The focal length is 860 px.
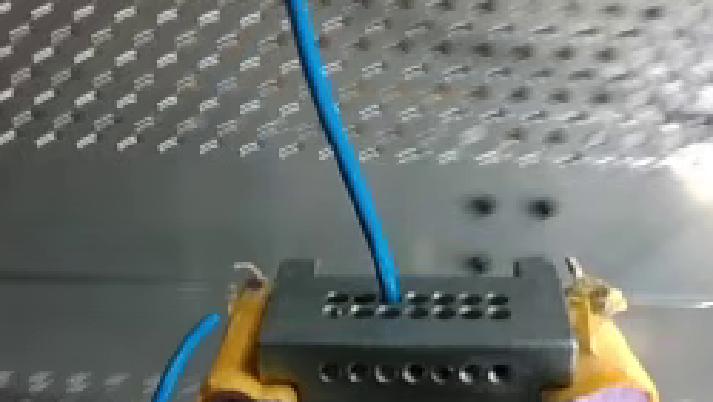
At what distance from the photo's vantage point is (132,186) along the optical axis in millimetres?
467

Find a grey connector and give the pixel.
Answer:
(409, 317)

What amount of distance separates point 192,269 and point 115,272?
0.042 meters

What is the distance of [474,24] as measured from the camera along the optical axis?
43.9cm

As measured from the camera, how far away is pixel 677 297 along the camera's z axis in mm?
447

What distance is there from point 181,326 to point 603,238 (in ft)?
0.764

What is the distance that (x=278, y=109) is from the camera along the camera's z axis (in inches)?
17.93

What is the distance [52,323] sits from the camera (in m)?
0.478

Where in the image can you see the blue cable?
[326,98]

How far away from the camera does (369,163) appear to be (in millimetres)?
454

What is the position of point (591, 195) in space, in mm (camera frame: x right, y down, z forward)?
(123, -3, 445)

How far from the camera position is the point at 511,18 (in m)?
0.437

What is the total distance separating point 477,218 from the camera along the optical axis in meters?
0.452

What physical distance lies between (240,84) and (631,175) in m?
0.208

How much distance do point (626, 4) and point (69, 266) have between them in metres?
0.321

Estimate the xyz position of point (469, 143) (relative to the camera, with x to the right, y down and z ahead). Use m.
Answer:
(0.059, -0.030, 0.447)
